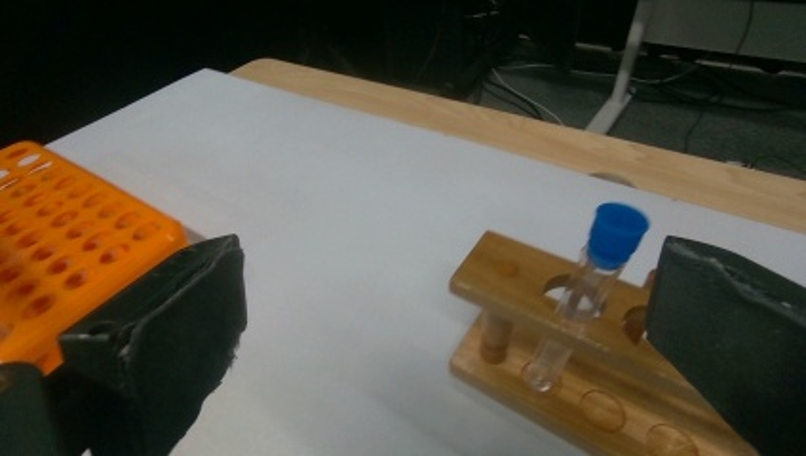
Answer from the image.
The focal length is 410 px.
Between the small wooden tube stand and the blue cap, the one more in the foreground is the blue cap.
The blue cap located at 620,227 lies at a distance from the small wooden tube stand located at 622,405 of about 11 cm.
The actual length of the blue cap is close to 2 cm.
